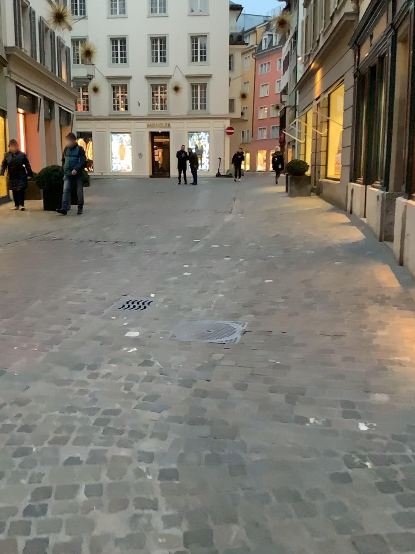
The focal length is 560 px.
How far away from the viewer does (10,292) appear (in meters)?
4.93

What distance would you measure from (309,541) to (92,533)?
71 cm

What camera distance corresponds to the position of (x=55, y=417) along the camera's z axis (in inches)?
107

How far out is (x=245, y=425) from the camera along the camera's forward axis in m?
2.63

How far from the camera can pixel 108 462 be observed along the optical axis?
2.33 meters

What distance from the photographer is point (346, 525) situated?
193cm

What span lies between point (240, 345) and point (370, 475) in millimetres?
1555

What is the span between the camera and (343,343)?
145 inches

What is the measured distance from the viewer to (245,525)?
6.38 ft

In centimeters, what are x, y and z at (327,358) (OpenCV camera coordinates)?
(72, 49, 342)

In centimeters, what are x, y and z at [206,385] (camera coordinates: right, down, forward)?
(-1, 59, 307)

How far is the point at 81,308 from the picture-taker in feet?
14.8

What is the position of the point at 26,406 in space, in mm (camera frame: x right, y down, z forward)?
(-914, 652, 2845)

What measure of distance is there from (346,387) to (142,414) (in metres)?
1.08

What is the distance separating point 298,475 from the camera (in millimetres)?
2221

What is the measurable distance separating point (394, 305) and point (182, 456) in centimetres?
270
